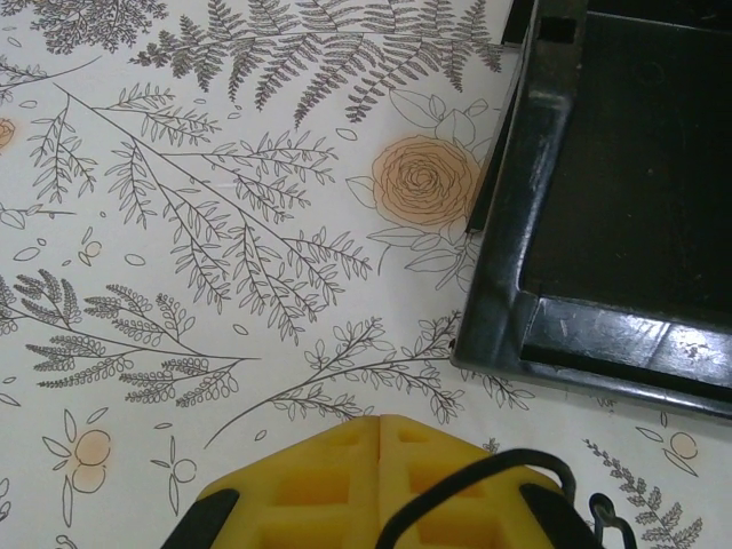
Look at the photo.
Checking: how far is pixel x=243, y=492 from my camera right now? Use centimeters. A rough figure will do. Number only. 6
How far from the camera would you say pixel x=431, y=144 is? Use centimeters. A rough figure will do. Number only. 17
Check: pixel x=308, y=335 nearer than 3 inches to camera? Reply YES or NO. NO.
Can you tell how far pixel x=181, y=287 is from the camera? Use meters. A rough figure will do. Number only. 0.15
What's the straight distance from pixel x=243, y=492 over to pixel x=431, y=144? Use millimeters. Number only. 140
